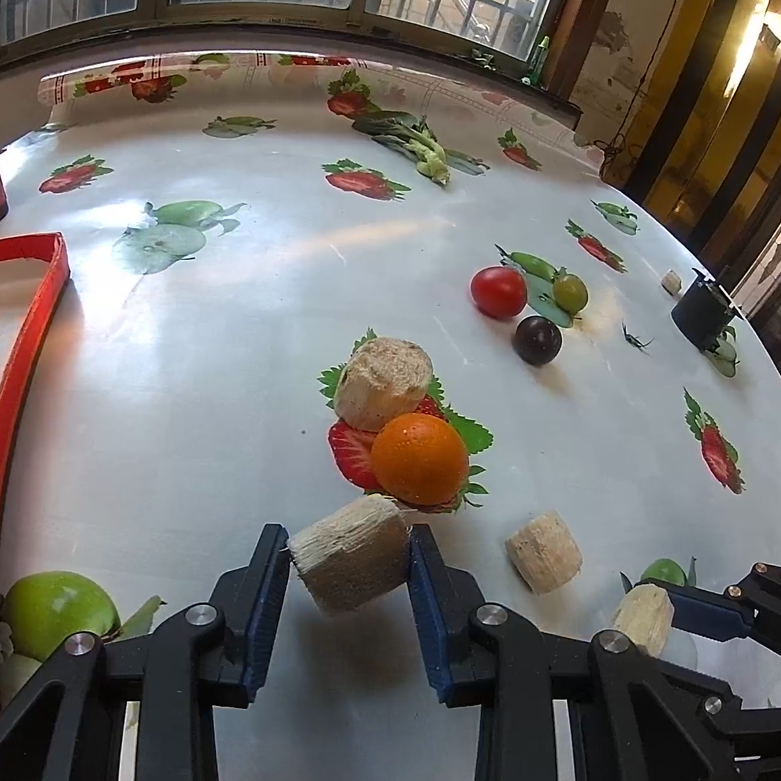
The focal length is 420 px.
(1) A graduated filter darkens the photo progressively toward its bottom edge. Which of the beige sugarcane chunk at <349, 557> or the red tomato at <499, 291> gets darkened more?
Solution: the beige sugarcane chunk
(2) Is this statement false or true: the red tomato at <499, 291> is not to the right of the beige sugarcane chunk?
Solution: false
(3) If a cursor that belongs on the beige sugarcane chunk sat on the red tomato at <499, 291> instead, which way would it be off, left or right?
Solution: right
